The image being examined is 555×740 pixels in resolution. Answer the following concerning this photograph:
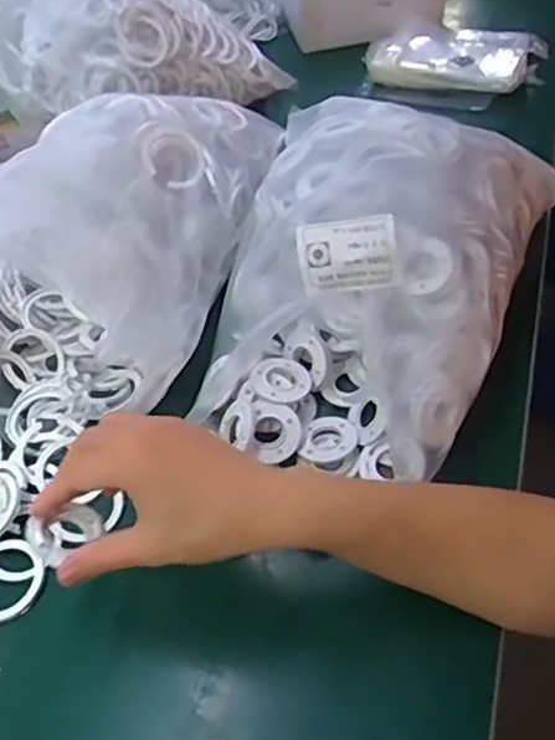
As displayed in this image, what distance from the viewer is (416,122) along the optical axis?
1.755 ft

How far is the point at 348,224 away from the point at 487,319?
0.119m

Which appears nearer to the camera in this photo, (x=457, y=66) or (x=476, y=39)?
(x=457, y=66)

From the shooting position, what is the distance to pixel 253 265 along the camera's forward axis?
538mm

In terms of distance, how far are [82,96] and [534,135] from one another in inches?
20.49

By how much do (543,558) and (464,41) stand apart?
0.733 metres

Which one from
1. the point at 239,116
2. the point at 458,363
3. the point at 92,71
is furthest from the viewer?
the point at 92,71

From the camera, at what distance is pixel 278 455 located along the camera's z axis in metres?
0.491

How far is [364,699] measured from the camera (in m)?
0.403

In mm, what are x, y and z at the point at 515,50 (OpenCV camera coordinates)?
(292, -391, 833)

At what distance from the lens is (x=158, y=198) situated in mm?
554

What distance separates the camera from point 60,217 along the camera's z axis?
47.9cm

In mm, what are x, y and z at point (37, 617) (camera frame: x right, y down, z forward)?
(-149, 154, 454)

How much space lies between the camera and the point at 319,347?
521mm

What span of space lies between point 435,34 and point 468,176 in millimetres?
448

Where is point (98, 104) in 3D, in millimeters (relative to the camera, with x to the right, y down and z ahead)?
(-150, -223, 586)

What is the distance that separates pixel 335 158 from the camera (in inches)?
21.44

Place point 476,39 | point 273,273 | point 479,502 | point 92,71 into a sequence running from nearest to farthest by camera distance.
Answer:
point 479,502
point 273,273
point 92,71
point 476,39

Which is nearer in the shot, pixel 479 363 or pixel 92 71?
pixel 479 363

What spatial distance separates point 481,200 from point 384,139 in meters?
0.086

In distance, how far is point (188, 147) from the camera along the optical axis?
568mm

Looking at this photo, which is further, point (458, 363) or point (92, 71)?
point (92, 71)

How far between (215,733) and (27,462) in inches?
9.11
